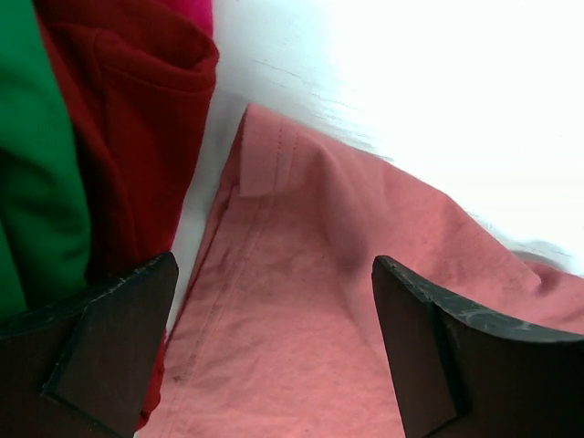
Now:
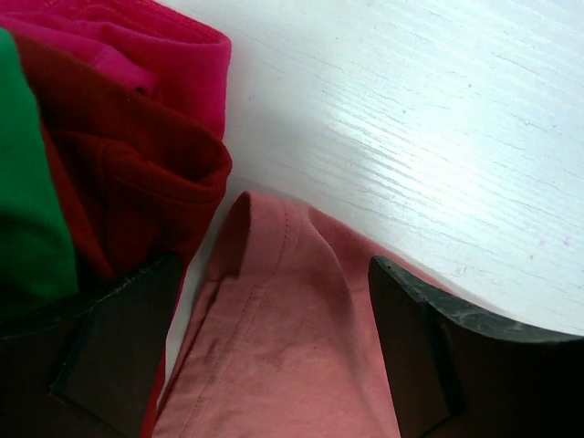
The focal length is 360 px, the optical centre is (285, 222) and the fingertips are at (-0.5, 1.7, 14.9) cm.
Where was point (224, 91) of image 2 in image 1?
out of view
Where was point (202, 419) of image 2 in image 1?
[217, 326]
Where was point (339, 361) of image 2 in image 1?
[344, 272]
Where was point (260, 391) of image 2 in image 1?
[270, 300]
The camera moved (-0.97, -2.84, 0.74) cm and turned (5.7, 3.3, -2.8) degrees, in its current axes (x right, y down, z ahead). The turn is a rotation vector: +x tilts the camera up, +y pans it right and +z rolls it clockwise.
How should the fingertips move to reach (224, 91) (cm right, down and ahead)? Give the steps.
Same point in image 1: out of view, so can't triangulate
Depth ~ 13.3 cm
Right of the camera = (x - centre x) * depth / focal length = (224 - 285) * 13.3 / 360 = -2.3 cm
Down from the camera = (y - centre y) * depth / focal length = (91 - 222) * 13.3 / 360 = -4.8 cm
Offset = (right, down, depth) - fingertips = (-2.3, -4.8, 13.3) - (-0.5, 1.7, 14.9) = (-1.8, -6.5, -1.6) cm
Is that point where the fingertips would close? no
